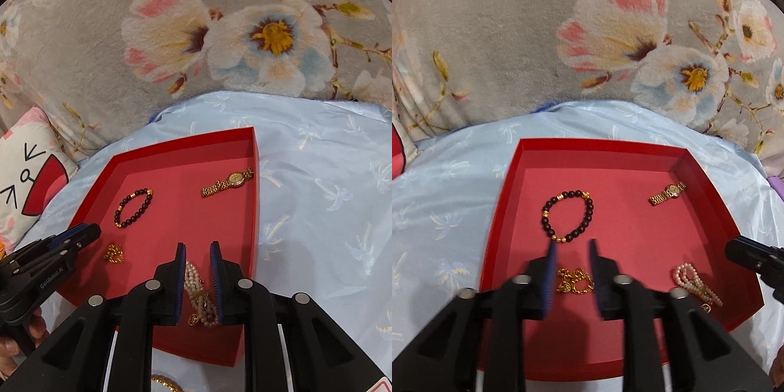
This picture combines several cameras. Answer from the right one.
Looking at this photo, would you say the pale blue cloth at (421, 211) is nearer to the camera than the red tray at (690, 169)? yep
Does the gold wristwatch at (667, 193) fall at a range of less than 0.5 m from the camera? yep
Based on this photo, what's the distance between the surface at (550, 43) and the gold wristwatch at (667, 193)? I'd say 291 mm.
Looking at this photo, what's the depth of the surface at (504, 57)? Roughly 220 mm from the viewpoint.
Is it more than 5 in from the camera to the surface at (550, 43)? yep
